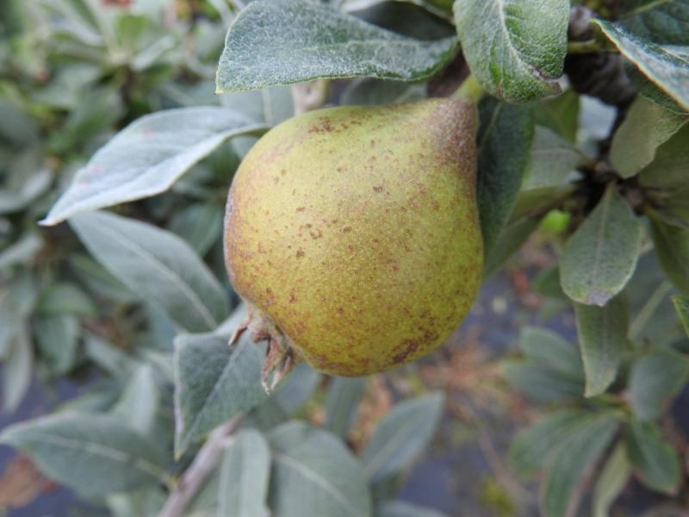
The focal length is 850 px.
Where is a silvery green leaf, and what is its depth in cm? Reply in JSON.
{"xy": [148, 157], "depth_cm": 13.8}
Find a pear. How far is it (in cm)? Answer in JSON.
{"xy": [358, 235], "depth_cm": 11.8}
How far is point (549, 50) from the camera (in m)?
0.11
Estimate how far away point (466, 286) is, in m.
0.12
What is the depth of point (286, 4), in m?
0.12
